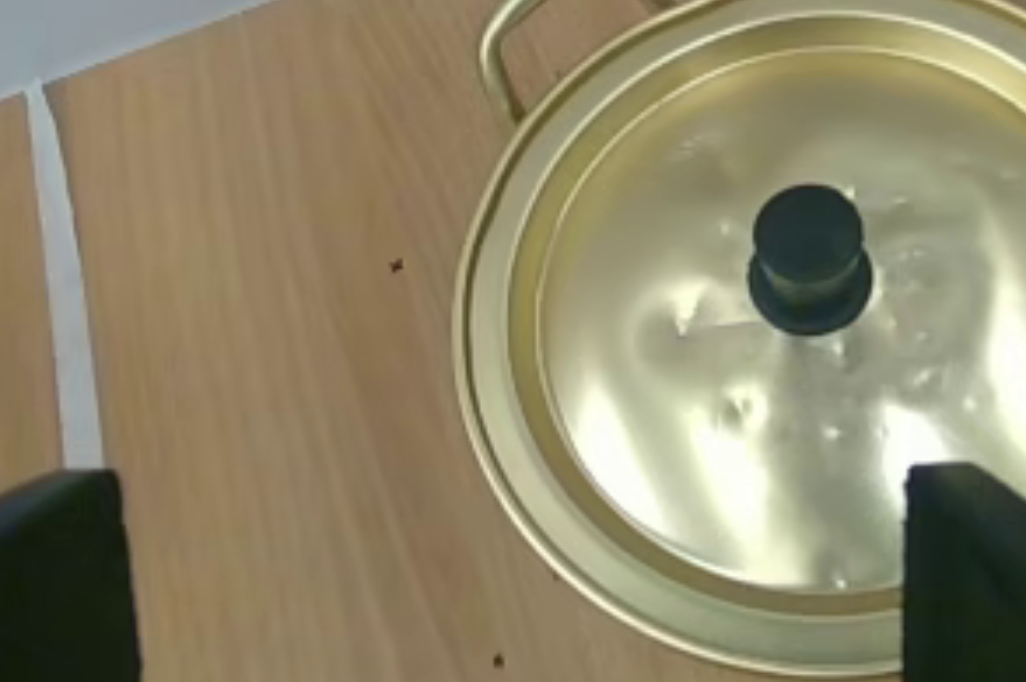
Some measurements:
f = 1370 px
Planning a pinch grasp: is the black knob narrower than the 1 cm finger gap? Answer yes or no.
no
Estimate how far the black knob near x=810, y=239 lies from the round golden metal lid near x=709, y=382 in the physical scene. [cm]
Around 4.2 cm.
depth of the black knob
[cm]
28.2 cm.
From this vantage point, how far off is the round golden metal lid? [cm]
It's about 29.9 cm away.
